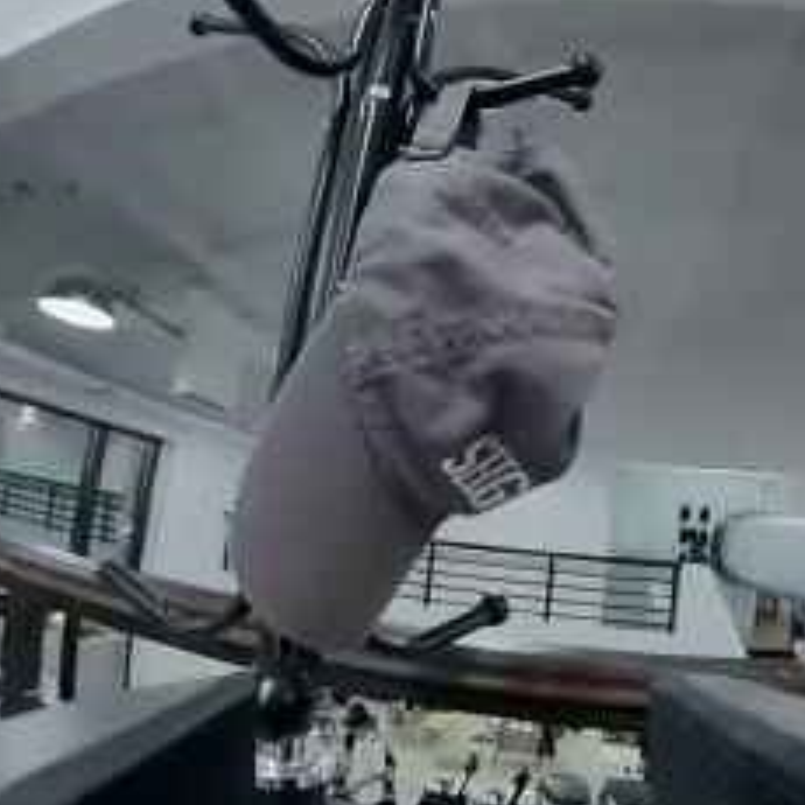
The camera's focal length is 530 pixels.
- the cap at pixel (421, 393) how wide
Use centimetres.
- 11.3 centimetres
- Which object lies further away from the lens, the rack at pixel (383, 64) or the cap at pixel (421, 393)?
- the rack
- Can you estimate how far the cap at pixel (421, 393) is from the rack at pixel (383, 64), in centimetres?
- 22.8 centimetres
